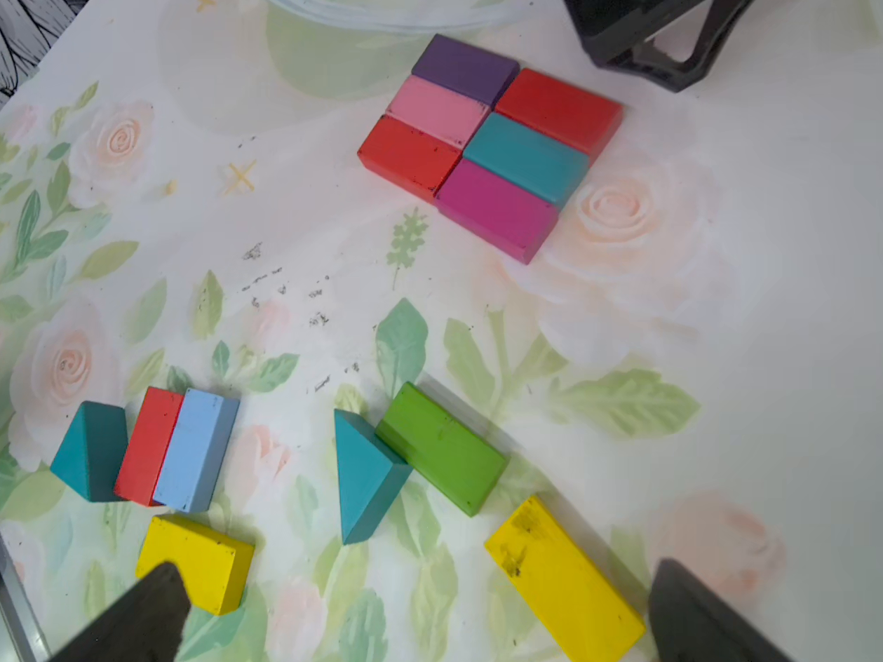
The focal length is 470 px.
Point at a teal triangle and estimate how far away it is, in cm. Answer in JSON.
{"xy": [373, 470], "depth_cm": 21.3}
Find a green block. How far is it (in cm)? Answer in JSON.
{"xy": [438, 447], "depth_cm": 22.2}
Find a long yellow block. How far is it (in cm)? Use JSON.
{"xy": [583, 611], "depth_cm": 18.6}
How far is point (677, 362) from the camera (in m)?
0.213
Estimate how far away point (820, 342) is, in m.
0.198
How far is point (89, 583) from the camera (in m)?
0.281
